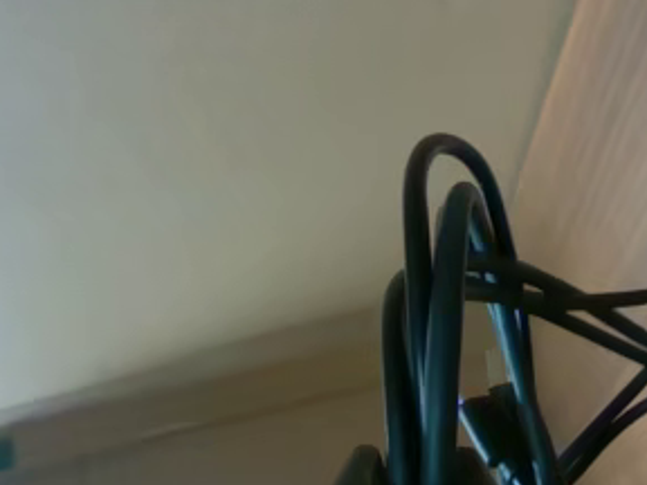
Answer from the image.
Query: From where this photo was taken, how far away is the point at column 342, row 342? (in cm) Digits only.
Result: 105.2
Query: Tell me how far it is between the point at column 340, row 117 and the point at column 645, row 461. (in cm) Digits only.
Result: 43.7
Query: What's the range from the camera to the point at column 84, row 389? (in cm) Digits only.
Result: 106.7
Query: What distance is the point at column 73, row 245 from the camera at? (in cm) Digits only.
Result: 75.3
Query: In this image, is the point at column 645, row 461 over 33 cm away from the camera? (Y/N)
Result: Y.
